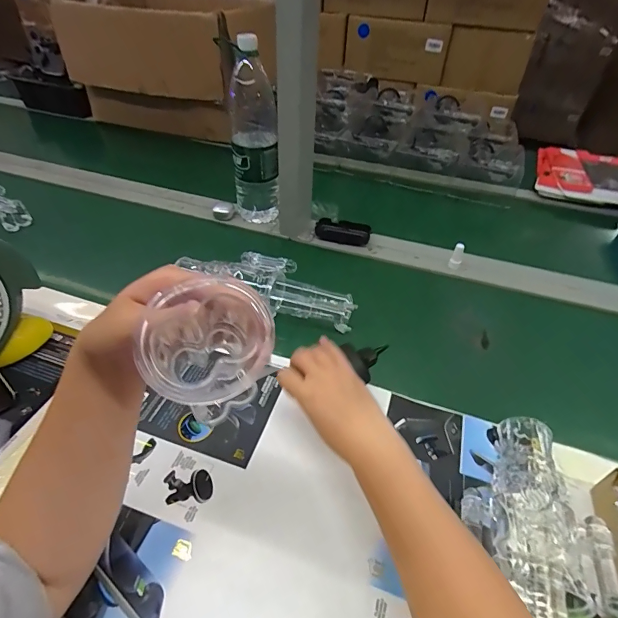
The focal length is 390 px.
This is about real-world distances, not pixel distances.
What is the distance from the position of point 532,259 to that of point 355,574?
2.393 ft

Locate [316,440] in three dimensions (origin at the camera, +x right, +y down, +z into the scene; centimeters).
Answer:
(0.9, 15.4, 45.7)

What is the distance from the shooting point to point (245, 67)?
2.134 ft

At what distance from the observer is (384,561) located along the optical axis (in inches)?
14.95

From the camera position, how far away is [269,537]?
394mm

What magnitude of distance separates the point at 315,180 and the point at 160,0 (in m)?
0.735

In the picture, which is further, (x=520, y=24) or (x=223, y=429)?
(x=520, y=24)

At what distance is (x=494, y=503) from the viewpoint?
402 mm

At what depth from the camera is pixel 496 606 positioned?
0.271 metres

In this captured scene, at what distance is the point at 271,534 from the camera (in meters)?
0.395

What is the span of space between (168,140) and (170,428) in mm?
1062

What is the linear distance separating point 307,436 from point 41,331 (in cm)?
40.5

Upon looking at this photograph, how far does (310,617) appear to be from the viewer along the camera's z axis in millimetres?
351

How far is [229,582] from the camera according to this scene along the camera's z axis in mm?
368

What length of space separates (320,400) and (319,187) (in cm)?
80.5

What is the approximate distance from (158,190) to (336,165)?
0.459 m

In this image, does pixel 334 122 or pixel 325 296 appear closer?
pixel 325 296

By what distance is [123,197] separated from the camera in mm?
921

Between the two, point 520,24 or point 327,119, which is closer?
point 327,119

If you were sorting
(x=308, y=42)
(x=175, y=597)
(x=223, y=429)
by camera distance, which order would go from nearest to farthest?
(x=175, y=597), (x=223, y=429), (x=308, y=42)

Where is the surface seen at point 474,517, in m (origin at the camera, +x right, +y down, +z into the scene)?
(0.170, 0.214, 0.401)

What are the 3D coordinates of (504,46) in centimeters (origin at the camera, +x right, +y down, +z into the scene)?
(74.8, -100.8, 149.9)

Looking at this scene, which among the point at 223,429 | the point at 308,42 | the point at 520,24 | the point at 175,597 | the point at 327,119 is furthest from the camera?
the point at 520,24
